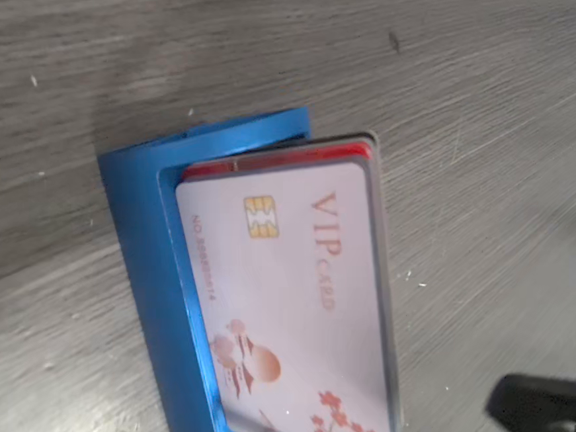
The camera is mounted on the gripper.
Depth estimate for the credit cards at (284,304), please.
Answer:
0.131 m
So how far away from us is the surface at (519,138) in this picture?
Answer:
0.367 m
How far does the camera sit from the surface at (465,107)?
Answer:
0.300 m
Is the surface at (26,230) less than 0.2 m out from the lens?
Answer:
Yes
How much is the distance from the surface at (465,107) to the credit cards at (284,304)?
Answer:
0.211 m
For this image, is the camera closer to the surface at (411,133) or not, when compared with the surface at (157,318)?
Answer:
No
